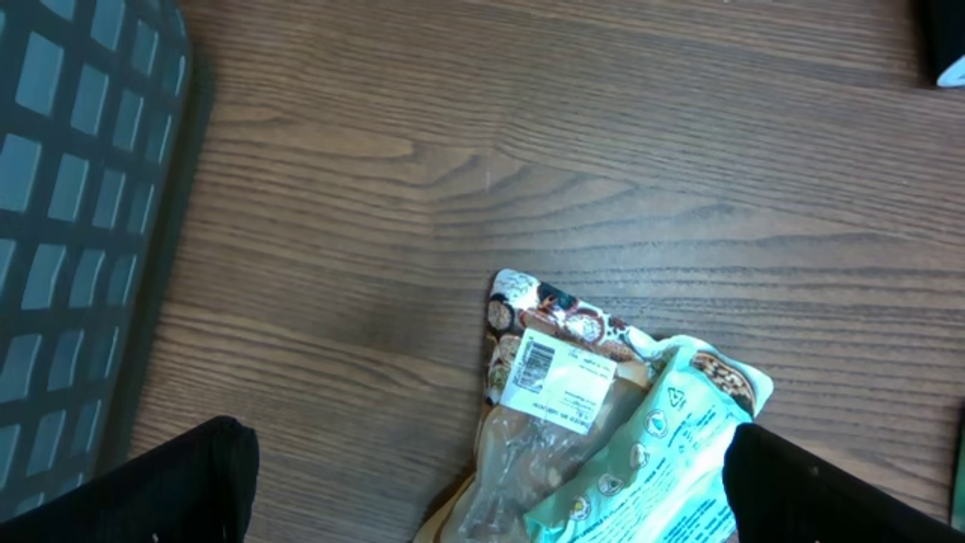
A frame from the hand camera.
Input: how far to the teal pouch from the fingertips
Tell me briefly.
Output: approx 16.2 cm
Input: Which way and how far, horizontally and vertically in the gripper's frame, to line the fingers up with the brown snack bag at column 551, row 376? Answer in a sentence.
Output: The gripper should go 3.3 cm to the right and 8.0 cm down.
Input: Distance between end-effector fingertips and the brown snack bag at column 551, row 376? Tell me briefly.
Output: About 15.2 cm from the brown snack bag.
